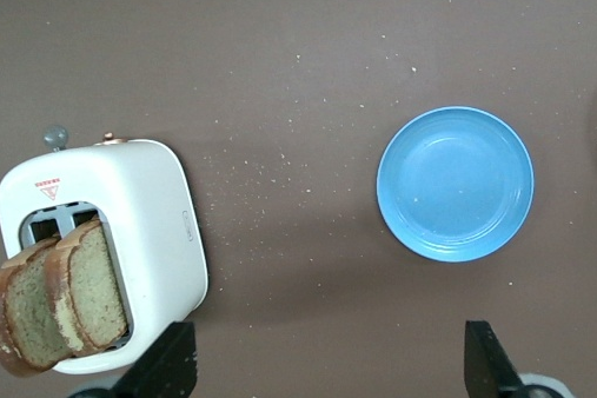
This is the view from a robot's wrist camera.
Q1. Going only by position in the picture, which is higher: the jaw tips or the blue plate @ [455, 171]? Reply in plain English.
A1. In the picture, the blue plate @ [455, 171] appears higher than the jaw tips.

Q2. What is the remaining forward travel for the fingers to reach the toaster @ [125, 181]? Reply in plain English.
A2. The toaster @ [125, 181] is 284 mm ahead.

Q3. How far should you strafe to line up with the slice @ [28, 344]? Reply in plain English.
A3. Best guess: 269 mm to the left.

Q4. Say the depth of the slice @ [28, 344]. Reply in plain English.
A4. About 380 mm from the camera.

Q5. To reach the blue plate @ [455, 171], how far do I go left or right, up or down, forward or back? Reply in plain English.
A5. 131 mm to the right, 8 mm up and 425 mm forward in the gripper frame.

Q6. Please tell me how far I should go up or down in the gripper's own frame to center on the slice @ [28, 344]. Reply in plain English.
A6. The gripper's vertical error to the slice @ [28, 344], expressed in its own frame, is 113 mm down.

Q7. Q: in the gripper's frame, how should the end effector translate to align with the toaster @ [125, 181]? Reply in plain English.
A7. Correction is 221 mm to the left and 14 mm up.

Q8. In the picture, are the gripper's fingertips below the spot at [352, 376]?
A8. No.

